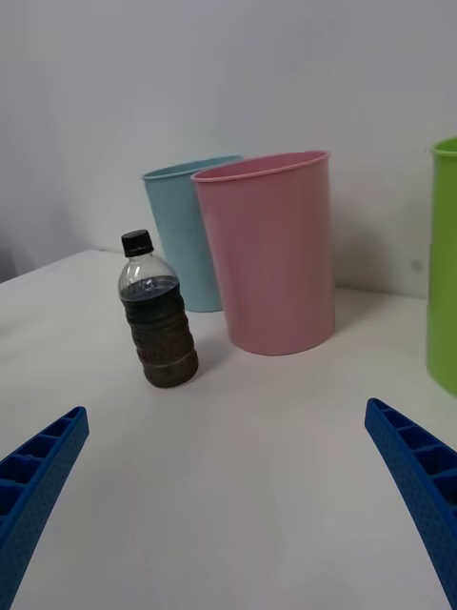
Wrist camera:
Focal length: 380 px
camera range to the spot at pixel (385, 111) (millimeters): 465
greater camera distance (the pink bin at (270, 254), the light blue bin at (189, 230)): light blue bin
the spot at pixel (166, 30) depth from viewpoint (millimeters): 625
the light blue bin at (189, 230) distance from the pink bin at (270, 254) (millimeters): 183
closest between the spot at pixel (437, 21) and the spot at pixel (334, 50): spot at pixel (437, 21)
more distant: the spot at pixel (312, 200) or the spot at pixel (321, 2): spot at pixel (321, 2)
